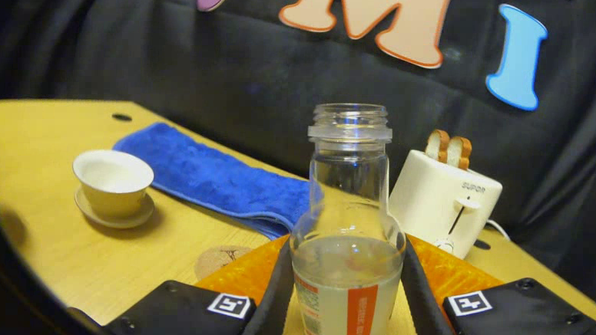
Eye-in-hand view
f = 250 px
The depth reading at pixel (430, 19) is 40.0 cm.
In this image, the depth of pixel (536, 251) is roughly 45.9 cm.
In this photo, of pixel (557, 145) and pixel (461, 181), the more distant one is pixel (557, 145).
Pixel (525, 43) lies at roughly 33.8 cm from the camera.
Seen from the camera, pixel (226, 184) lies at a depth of 38.5 cm.
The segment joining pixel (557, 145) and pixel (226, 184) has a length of 80.5 cm.
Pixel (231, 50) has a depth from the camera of 55.5 cm.
